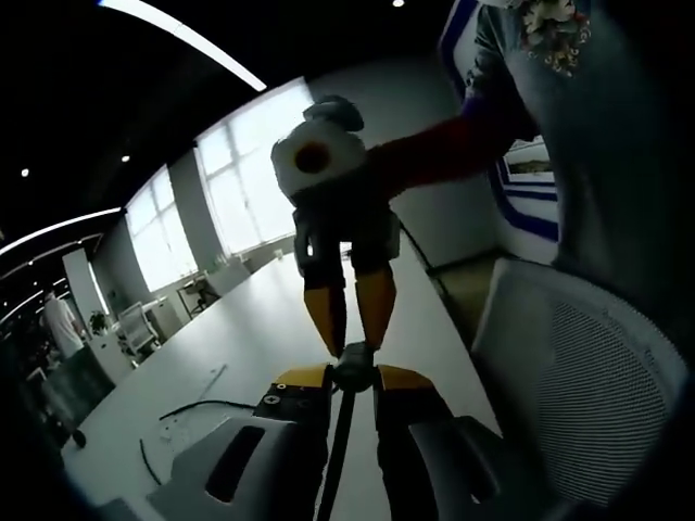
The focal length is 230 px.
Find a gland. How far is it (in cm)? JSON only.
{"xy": [353, 370], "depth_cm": 10.7}
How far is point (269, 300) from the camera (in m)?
0.960
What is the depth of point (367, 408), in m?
0.292
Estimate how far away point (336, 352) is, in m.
0.135
